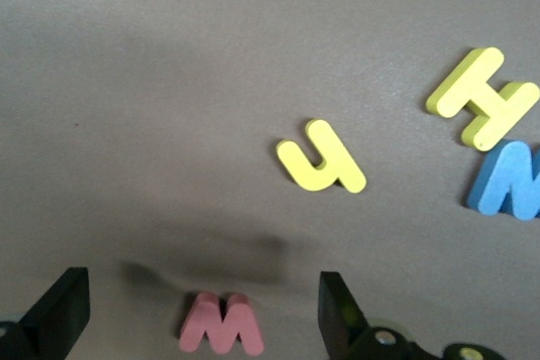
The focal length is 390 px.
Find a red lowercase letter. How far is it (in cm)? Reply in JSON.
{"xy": [222, 324], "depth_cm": 16.2}
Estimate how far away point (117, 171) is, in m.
0.160
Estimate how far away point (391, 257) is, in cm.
16.5
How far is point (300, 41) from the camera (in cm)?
15.2
